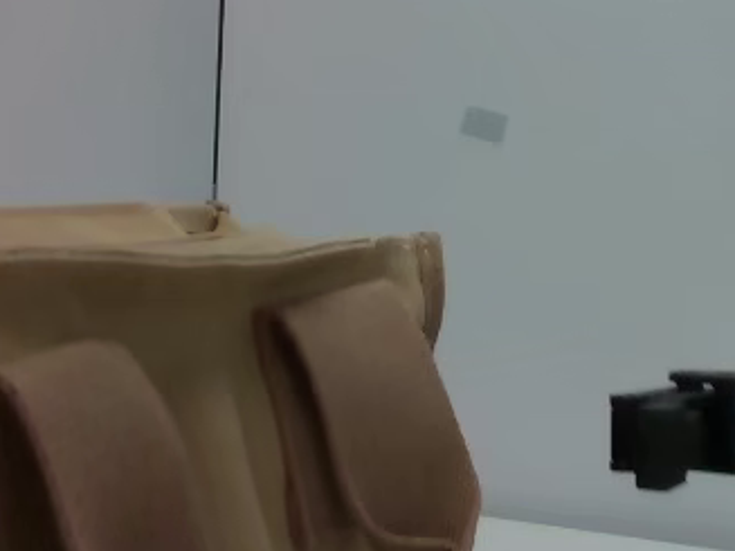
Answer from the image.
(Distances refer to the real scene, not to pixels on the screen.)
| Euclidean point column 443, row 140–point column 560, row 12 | 0.122 meters |
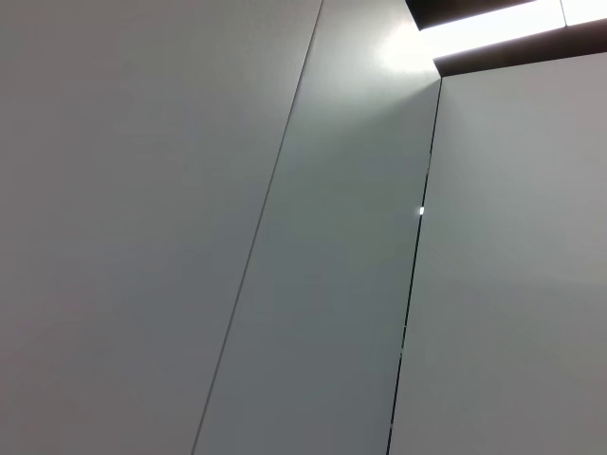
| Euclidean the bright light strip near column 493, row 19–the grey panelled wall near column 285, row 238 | 2.277 meters |
